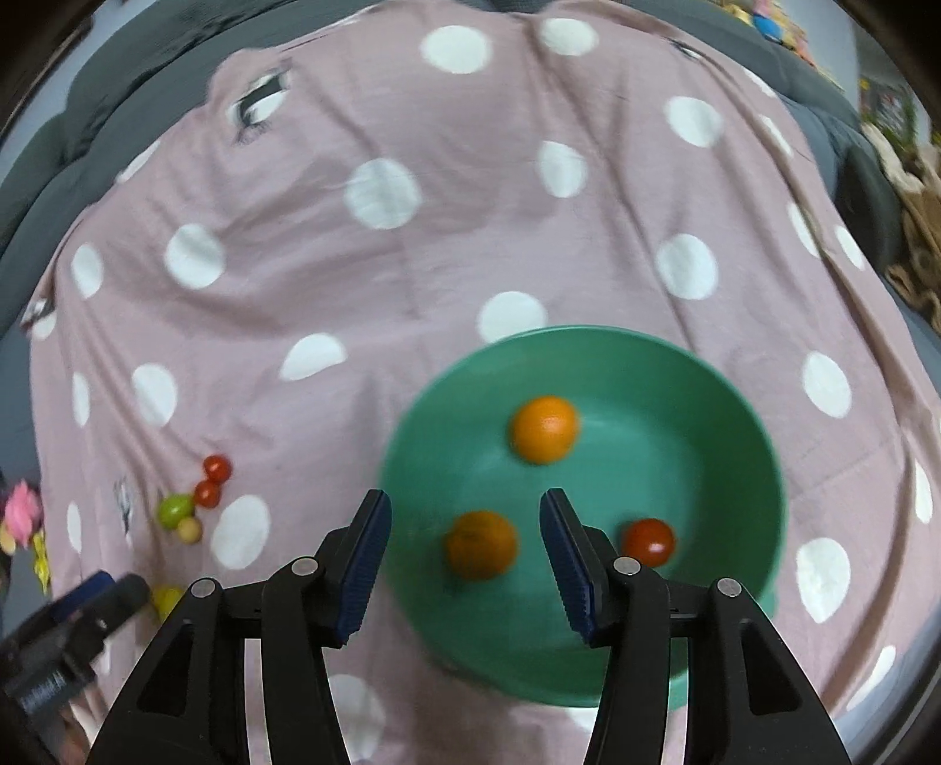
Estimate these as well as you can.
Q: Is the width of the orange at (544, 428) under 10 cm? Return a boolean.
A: True
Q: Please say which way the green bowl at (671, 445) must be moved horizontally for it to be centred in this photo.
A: left
